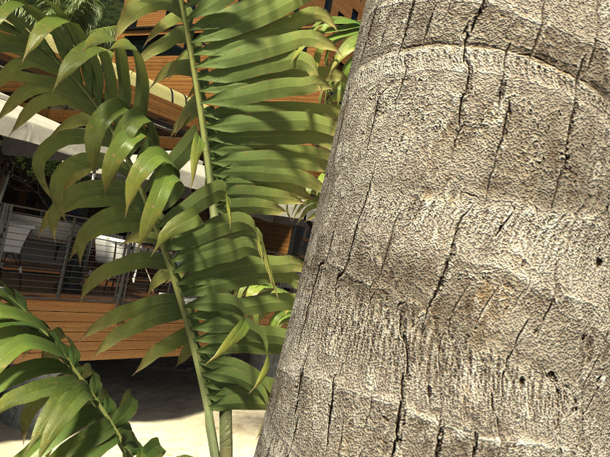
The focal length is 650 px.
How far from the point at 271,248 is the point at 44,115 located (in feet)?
20.0

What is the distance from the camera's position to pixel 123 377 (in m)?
11.9

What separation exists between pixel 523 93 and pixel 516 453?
30 cm

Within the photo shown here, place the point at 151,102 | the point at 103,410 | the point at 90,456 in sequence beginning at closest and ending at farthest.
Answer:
1. the point at 90,456
2. the point at 103,410
3. the point at 151,102

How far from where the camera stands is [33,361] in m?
1.97

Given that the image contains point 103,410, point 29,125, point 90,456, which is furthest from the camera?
point 29,125

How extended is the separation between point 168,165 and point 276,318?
2.52m

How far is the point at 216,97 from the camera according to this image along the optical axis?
2.06 meters

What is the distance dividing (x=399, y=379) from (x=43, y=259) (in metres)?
12.8

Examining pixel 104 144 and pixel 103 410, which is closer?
pixel 104 144

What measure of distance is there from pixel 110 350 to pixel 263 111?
22.7 ft

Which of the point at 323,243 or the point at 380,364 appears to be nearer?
the point at 380,364

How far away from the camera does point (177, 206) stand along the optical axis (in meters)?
1.96

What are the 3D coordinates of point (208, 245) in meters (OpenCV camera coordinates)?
(-0.29, 0.05, 1.97)

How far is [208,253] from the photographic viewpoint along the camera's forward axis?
1.98m

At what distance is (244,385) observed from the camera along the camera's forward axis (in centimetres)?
204

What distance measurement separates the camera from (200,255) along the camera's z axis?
6.54ft

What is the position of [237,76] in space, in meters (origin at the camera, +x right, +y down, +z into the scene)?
(-0.21, -0.49, 2.07)

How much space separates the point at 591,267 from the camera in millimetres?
528

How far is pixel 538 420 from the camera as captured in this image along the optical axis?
1.69ft

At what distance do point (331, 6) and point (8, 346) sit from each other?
103ft

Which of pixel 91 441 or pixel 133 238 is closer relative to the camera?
pixel 91 441

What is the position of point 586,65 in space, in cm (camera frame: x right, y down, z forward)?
(24, -14, 54)
